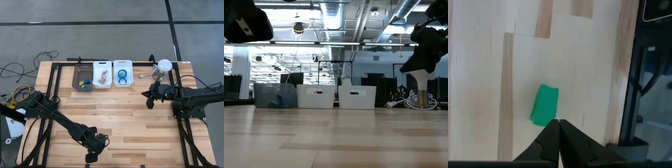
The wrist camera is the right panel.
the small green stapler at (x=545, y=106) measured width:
2.3 centimetres
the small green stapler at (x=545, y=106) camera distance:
16.2 centimetres
